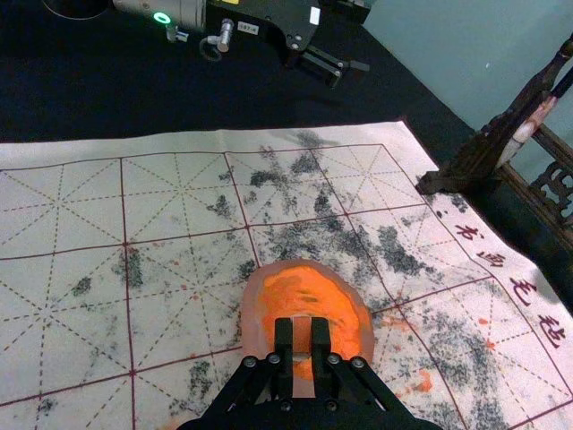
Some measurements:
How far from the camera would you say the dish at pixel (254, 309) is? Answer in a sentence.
The camera is 242 millimetres from the dish at pixel (254, 309).
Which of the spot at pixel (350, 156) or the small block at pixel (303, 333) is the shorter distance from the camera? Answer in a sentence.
That's the small block at pixel (303, 333).
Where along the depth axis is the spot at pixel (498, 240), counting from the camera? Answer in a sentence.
That's 348 millimetres.
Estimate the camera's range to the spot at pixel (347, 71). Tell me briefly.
Approximately 302 millimetres.
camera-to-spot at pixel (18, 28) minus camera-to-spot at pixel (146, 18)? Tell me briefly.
by 149 millimetres
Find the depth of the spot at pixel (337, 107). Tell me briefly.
Close to 463 millimetres.
